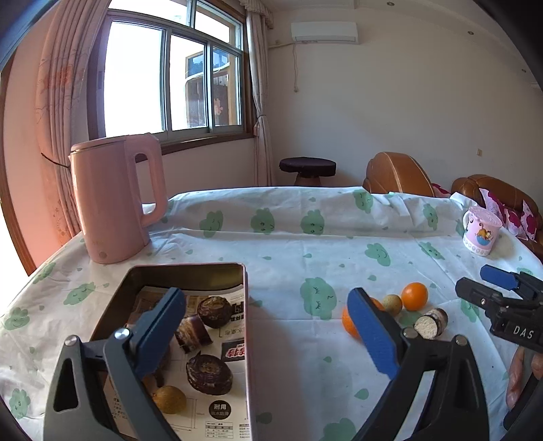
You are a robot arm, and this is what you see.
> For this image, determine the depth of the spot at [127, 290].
About 20.6 centimeters from the camera.
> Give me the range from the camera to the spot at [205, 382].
Somewhere near 12.4 centimeters.
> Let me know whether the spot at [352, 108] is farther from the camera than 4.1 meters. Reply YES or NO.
NO
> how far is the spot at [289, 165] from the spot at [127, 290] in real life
That's roughly 197.2 centimeters.
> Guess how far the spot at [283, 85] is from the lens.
Roughly 208.0 centimeters.
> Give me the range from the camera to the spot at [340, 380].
14.3 centimeters from the camera.
